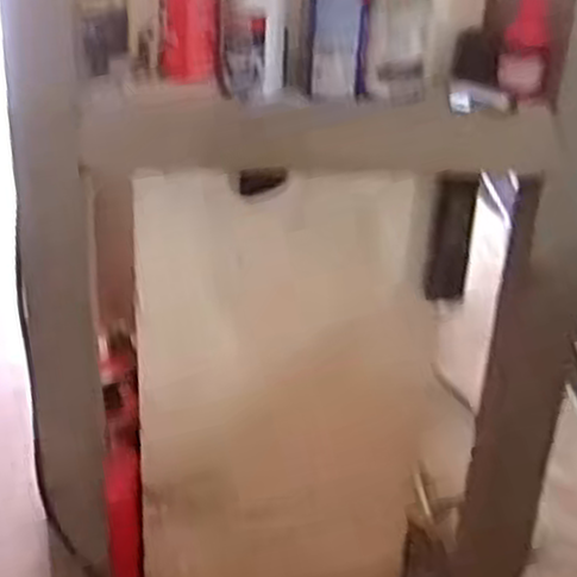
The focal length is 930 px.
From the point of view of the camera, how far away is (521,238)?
116.3 cm

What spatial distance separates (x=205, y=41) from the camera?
38.90 inches

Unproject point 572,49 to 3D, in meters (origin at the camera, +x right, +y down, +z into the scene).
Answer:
(0.300, -0.254, 0.999)

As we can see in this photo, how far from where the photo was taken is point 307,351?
4.418ft

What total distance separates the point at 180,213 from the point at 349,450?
46.0cm

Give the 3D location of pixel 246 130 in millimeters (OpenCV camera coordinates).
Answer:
(-50, -192, 1119)

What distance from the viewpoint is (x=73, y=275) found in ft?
3.680

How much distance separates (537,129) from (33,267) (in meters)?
0.609

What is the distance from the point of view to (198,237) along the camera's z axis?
122.5 cm

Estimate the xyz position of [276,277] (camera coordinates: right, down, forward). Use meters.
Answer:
(-0.017, -0.016, 1.272)

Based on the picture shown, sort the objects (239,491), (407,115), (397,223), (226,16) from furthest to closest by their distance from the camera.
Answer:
(239,491), (397,223), (407,115), (226,16)

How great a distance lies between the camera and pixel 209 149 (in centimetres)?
113.0

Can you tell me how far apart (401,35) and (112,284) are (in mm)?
522

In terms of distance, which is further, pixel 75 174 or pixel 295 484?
pixel 295 484

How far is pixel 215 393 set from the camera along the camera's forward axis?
1370mm

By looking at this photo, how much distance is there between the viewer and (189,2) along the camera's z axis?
0.958 metres

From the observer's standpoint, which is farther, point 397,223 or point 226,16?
point 397,223

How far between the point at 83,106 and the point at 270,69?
0.212 m

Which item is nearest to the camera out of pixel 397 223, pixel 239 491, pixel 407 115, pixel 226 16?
pixel 226 16

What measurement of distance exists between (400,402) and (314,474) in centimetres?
17.4

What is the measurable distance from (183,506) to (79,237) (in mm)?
554

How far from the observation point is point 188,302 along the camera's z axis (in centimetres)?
128.7

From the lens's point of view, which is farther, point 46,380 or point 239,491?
point 239,491
